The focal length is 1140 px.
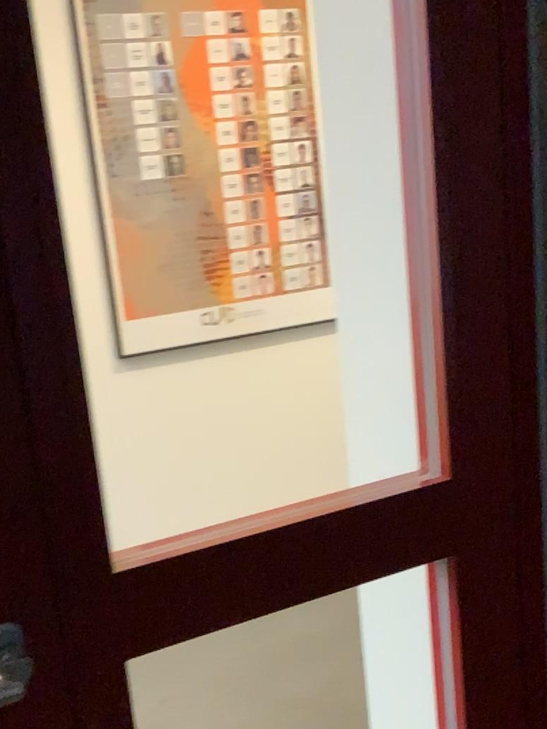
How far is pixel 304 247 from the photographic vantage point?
4361 mm

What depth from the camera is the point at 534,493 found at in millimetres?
1337

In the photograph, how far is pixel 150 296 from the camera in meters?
3.95

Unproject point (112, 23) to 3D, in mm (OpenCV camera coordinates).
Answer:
(-522, -1103, 3829)

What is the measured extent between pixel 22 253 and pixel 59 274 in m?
0.04

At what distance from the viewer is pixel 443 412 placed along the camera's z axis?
124 cm

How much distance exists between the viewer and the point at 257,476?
4.34m

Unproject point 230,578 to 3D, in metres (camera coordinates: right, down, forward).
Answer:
(-0.04, 0.21, 1.13)

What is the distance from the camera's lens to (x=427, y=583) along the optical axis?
129cm

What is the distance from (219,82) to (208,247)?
0.56 meters

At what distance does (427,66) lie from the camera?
46.8 inches

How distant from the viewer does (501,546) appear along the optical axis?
1313 mm

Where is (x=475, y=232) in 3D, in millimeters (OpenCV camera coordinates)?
(216, -141, 1233)

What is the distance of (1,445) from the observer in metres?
0.99

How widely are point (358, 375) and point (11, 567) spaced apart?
94 centimetres
